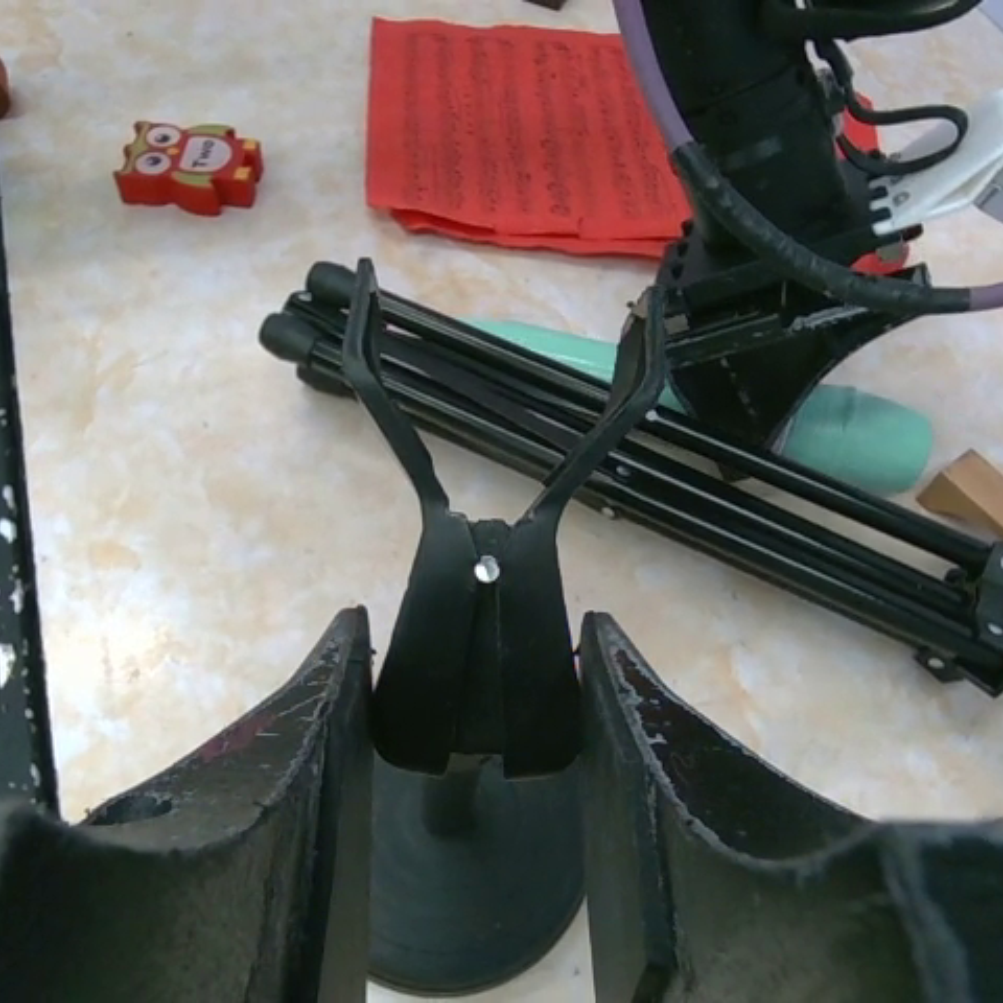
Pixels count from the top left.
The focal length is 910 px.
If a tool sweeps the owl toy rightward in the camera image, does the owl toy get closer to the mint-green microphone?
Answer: Yes
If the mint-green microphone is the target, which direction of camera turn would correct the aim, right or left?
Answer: Right
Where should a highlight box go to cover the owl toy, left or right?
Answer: Left
